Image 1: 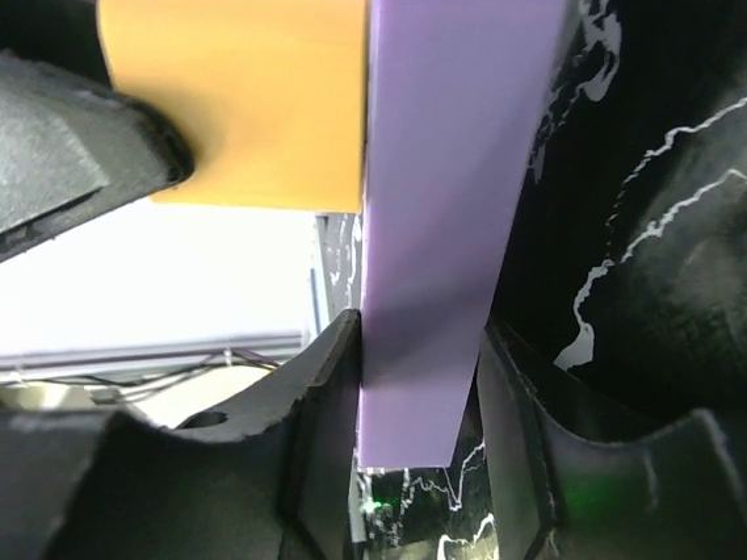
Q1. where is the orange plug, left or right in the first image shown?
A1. left

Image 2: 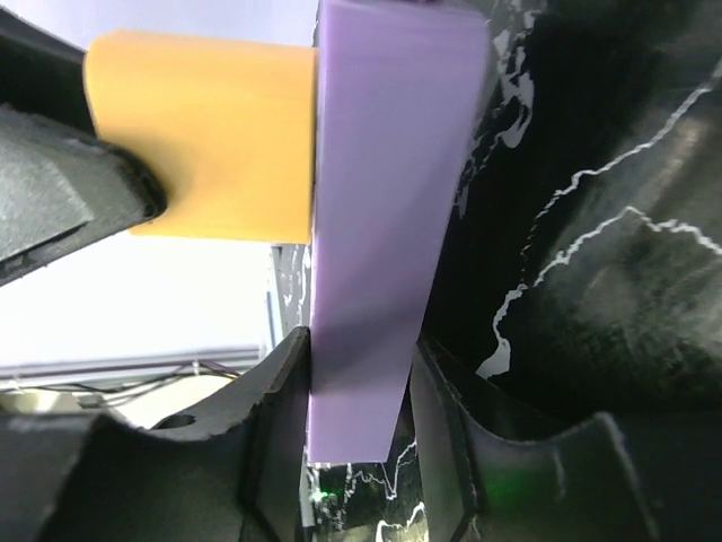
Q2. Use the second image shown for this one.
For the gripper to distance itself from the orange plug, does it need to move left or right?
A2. right

